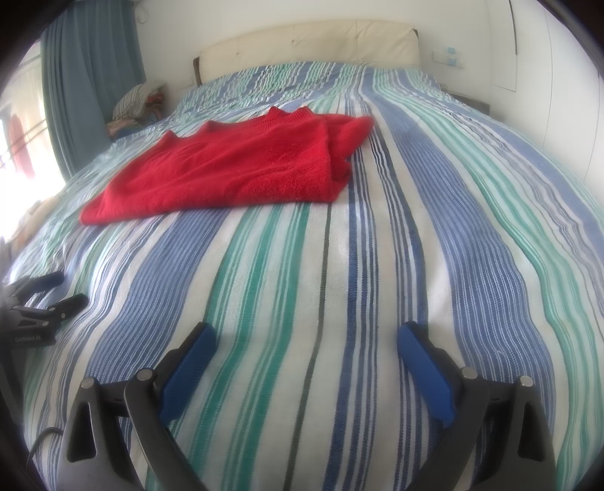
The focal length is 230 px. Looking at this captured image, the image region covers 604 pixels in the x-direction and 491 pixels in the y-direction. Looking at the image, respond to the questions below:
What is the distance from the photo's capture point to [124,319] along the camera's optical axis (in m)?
0.109

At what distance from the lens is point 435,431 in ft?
0.195

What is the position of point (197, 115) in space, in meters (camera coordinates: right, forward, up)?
(-0.467, 0.807, 0.644)

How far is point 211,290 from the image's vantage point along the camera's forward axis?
0.403 feet

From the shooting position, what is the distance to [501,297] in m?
0.090

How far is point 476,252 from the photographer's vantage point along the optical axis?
0.113m

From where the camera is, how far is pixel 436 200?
15.1 centimetres

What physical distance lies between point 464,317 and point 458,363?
0.024m

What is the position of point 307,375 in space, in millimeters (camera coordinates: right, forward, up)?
(1, 85, -46)

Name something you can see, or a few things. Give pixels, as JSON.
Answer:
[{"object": "blue curtain", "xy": [91, 76]}, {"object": "cream padded headboard", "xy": [310, 42]}]

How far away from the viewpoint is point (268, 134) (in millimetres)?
219

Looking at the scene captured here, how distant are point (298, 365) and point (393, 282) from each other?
0.200ft

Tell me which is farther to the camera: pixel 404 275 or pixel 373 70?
pixel 373 70

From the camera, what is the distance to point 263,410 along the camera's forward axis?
7.7 cm

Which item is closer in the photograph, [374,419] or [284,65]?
[374,419]

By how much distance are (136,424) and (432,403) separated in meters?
0.091

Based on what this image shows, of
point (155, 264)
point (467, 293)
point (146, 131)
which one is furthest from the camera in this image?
point (146, 131)

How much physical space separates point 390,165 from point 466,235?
10.0 centimetres
